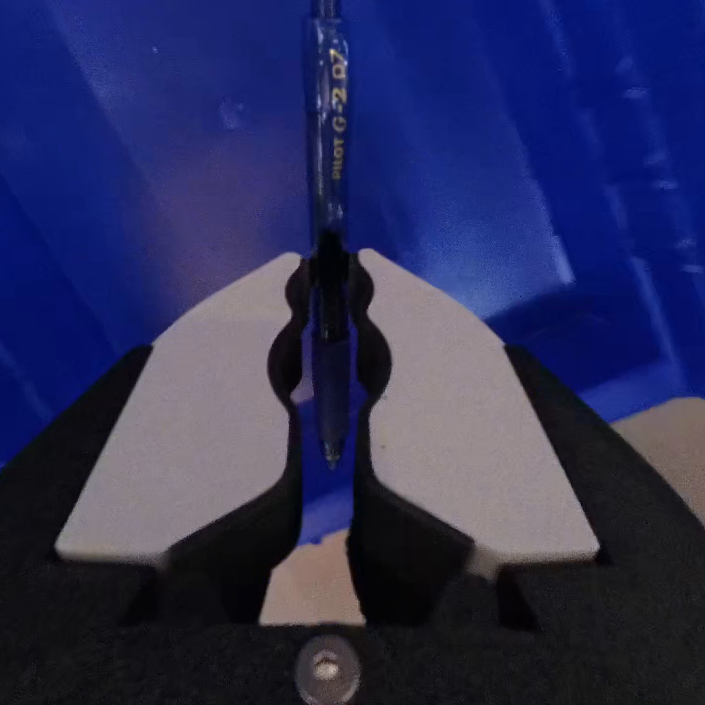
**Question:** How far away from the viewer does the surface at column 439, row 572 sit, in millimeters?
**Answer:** The estimated depth of the surface at column 439, row 572 from the camera is 72 mm.

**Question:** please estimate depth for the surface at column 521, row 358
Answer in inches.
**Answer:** The surface at column 521, row 358 sits 3.7 in from the camera.

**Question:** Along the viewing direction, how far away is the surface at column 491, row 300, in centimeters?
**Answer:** The surface at column 491, row 300 is at a depth of 21.7 cm.

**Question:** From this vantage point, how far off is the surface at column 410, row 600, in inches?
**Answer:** The surface at column 410, row 600 sits 9.8 in from the camera.

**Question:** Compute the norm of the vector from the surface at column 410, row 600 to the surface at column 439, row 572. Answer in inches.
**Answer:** Measured point to point, the surface at column 410, row 600 and the surface at column 439, row 572 are 7.7 in apart.

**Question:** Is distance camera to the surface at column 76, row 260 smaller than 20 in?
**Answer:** yes

